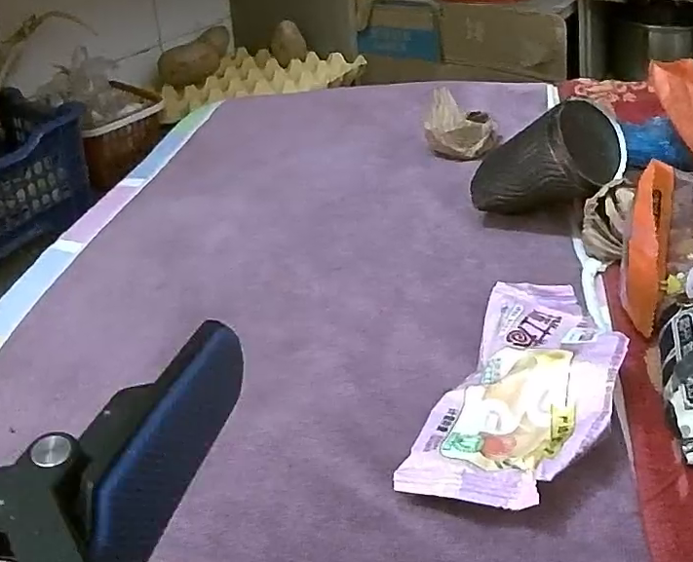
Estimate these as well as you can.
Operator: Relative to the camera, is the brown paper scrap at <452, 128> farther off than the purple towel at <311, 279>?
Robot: yes
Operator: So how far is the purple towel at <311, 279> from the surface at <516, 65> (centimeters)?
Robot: About 61.0 cm, straight-line.
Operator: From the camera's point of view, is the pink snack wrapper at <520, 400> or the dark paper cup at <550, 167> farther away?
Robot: The dark paper cup lies farther out.
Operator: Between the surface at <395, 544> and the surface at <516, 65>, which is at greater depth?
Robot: The surface at <516, 65> is farther.
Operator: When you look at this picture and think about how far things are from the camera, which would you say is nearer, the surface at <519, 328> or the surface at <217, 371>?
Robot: The surface at <217, 371> is nearer the lens.
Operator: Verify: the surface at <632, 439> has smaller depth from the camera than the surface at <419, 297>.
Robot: yes
